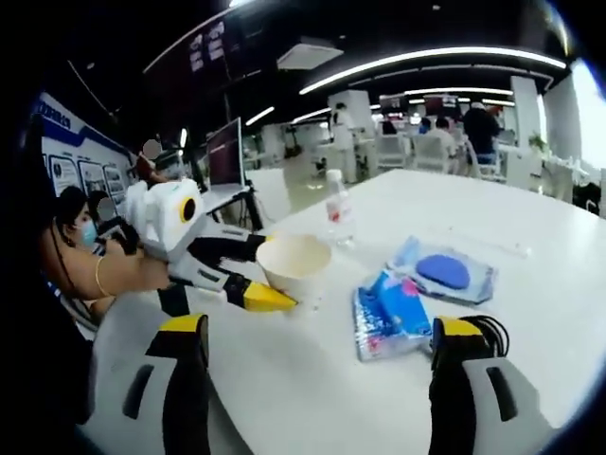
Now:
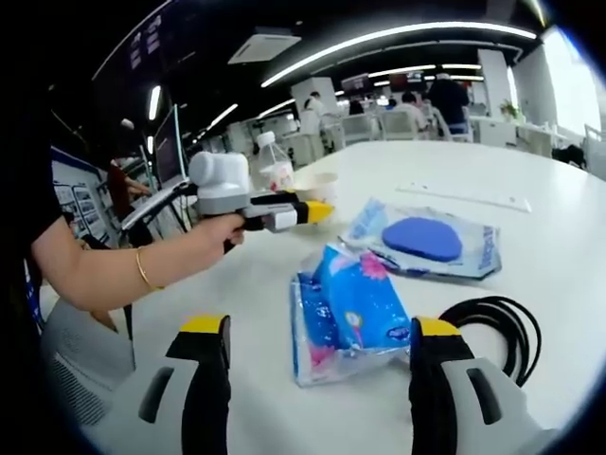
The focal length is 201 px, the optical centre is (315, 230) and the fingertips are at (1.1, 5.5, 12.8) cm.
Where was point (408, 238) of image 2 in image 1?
[434, 270]
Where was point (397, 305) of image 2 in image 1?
[423, 314]
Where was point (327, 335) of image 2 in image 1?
[379, 328]
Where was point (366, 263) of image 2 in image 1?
[406, 285]
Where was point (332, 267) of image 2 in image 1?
[384, 286]
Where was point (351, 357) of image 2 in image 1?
[400, 338]
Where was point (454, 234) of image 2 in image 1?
[465, 271]
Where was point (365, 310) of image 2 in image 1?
[404, 315]
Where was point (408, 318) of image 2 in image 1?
[430, 323]
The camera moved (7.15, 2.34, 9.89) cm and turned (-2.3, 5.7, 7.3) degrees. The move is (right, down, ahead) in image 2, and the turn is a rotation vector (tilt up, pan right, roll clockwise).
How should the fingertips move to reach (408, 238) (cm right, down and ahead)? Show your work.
In image 1: (434, 270)
Lens distortion: too large to triangulate
Estimated depth: about 23.7 cm
Right of the camera: about 11.9 cm
Down from the camera: about 1.0 cm
From the fingertips = (right, down, depth) - fingertips = (11.9, 1.0, 23.7) - (1.1, 5.5, 12.8) = (10.8, -4.5, 10.9) cm
Would closing now pinch that exact spot? no
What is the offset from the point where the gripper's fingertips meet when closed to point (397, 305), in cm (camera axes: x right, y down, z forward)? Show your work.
In image 1: (423, 314)
Lens distortion: too large to triangulate
Estimated depth: about 16.7 cm
Right of the camera: about 7.6 cm
Down from the camera: about 7.0 cm
From the fingertips = (right, down, depth) - fingertips = (7.6, 7.0, 16.7) - (1.1, 5.5, 12.8) = (6.5, 1.5, 3.9) cm
Would closing now pinch that exact spot? no
